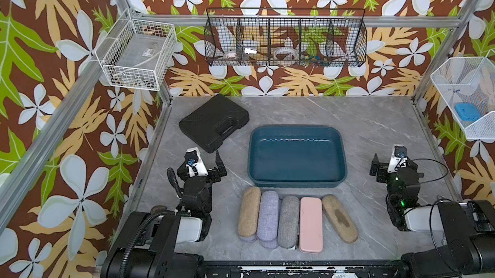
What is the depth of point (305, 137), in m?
1.08
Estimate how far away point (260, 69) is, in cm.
115.1
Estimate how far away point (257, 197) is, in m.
0.85
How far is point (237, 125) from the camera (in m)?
1.08
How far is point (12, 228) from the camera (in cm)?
53.0
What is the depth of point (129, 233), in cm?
46.7
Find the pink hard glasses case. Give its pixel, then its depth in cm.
(311, 207), 83.5 cm
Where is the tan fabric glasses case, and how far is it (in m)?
(250, 204), 0.838 m
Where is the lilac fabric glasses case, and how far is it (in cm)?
(267, 224), 79.8 cm
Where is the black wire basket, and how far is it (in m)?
(239, 36), 0.978 m
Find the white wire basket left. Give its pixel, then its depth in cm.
(135, 53), 86.6 cm
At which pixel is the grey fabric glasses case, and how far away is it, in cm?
(288, 220), 80.6 cm
